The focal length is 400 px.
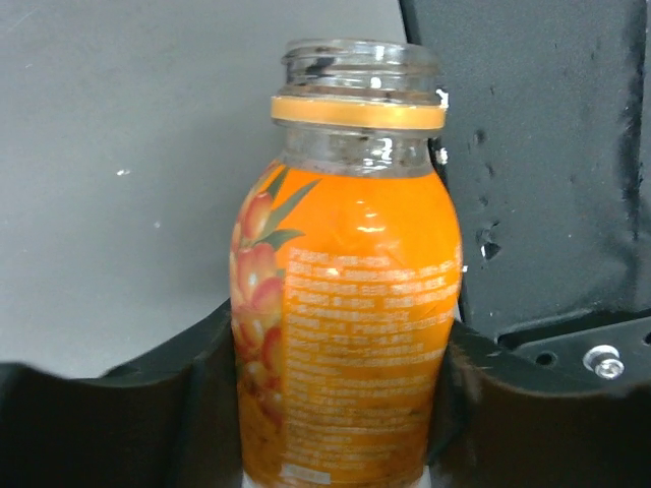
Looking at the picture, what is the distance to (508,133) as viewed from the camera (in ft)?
0.41

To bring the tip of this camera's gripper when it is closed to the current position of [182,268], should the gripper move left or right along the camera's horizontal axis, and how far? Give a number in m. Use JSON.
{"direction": "left", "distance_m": 0.058}

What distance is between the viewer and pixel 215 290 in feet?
0.52

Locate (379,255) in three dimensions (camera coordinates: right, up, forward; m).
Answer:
(0.010, -0.002, 0.078)

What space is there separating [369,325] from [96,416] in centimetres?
4.8

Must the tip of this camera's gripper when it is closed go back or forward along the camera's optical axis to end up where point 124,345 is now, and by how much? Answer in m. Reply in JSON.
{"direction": "forward", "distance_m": 0.021}

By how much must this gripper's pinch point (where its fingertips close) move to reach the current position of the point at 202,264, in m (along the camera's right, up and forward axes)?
(-0.050, 0.011, 0.003)

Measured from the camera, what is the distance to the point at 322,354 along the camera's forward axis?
0.270 ft

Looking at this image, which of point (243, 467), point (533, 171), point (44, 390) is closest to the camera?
point (44, 390)

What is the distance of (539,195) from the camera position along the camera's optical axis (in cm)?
13.5

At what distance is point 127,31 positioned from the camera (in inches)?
4.62

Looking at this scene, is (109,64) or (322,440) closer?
(322,440)

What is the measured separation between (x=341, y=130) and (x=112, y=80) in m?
0.09

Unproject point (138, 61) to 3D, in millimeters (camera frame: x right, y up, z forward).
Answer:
(-59, 56, 121)

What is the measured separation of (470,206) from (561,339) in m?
0.07

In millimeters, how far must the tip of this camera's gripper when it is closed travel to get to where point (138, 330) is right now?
86

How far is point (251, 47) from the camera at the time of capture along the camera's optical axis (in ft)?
0.39

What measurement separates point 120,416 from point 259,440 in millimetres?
51

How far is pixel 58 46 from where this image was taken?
12.0 cm

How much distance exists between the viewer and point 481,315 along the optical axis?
15.8 cm

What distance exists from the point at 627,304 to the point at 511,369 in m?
0.11

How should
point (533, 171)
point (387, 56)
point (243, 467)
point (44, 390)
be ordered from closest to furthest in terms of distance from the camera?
point (44, 390) < point (387, 56) < point (243, 467) < point (533, 171)

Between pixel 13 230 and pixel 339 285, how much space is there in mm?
139

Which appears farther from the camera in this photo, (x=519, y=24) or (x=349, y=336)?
(x=519, y=24)

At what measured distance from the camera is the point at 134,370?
0.07 metres

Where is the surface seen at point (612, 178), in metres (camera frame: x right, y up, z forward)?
(0.093, 0.022, 0.130)

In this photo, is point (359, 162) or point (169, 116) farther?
point (169, 116)
